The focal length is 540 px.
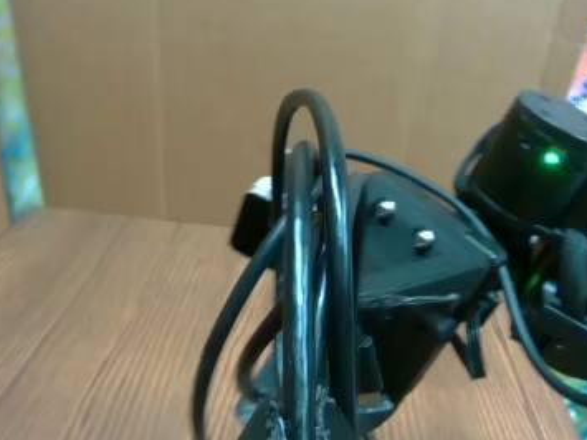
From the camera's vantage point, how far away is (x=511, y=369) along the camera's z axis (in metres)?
0.668

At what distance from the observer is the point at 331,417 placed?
0.082m

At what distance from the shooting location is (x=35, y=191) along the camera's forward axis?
922 millimetres

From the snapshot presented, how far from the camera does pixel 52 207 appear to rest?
932 mm

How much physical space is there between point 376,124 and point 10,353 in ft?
1.885

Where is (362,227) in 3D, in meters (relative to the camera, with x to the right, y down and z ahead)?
(0.029, 0.003, 0.220)

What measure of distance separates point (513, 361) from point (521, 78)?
1.288 ft

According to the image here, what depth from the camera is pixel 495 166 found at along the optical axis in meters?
0.283

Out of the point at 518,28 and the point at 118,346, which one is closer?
the point at 118,346

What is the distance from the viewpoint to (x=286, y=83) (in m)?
0.794

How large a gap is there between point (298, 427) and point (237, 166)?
31.36 inches

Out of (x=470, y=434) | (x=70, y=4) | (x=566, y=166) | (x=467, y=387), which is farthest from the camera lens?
(x=70, y=4)

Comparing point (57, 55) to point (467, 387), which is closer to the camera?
point (467, 387)

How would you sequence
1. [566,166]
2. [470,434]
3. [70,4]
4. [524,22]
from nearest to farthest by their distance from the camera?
[566,166]
[470,434]
[524,22]
[70,4]

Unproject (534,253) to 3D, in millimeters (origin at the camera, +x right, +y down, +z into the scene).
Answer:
(135, 19, 296)

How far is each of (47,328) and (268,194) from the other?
0.509 metres

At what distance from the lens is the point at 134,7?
766 millimetres

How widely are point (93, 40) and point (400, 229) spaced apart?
2.353ft

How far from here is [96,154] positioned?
0.883 m

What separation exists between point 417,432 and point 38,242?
62.2 cm

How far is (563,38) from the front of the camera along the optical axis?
728mm

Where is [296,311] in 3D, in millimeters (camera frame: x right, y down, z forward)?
(1, 15, 89)
